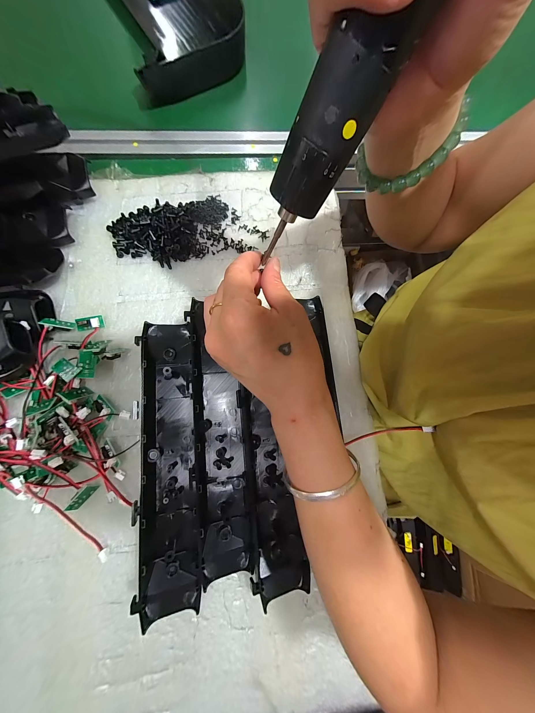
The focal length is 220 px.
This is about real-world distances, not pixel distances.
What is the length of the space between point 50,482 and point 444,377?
360 millimetres

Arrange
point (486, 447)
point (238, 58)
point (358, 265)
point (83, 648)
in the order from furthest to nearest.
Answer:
point (358, 265), point (238, 58), point (83, 648), point (486, 447)

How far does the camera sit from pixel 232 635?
0.692 ft

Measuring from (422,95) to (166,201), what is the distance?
28.4 centimetres

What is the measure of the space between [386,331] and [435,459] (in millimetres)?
139

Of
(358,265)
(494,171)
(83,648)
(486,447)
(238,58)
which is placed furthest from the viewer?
(358,265)

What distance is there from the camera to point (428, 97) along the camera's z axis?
0.113m

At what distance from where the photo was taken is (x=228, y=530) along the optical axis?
222 mm

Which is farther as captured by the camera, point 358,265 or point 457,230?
point 358,265

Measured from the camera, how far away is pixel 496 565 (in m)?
0.148

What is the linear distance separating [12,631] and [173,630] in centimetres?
14.2

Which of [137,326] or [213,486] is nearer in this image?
[213,486]

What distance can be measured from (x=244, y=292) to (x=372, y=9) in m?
0.111

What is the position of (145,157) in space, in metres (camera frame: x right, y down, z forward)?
(-0.171, -0.280, 0.316)

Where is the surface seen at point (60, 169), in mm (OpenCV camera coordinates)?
(-251, -227, 272)

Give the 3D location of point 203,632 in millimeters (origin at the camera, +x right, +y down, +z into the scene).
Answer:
(-59, 257, 209)

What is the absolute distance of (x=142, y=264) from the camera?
10.96 inches

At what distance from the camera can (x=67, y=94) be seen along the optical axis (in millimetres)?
482

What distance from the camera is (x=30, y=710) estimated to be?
0.620 feet

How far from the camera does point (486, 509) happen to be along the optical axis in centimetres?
14.1

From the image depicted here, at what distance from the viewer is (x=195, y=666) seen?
8.06 inches

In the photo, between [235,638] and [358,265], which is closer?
[235,638]

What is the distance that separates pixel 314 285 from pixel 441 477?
0.237m
